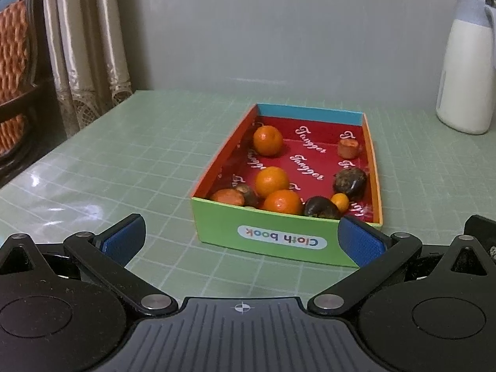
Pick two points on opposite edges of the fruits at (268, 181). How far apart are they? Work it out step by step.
Real span ≈ 3.8 cm
Endpoints: (253, 188), (286, 174)
Span in the image = √((286 - 253)² + (188 - 174)²) = 36 px
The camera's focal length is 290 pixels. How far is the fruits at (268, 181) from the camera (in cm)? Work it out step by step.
Distance from the camera = focal length · real span / span in the image = 290 · 3.8 / 36 = 30.6 cm
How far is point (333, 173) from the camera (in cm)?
35.8
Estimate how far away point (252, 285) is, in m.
0.222
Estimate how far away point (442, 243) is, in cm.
23.7
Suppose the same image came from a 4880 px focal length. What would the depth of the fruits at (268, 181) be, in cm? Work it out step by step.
Distance from the camera = focal length · real span / span in the image = 4880 · 3.8 / 36 = 515.1 cm
